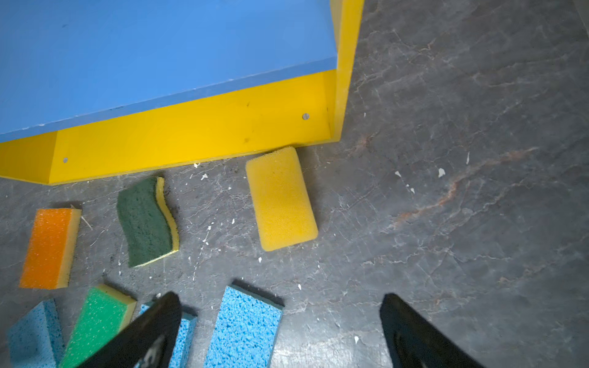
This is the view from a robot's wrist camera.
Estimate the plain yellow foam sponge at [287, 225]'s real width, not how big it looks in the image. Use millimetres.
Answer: It's about 68 mm across.
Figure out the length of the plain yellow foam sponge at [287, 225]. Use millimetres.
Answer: It's about 110 mm long.
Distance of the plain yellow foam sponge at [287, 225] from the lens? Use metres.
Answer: 0.25 m, roughly.
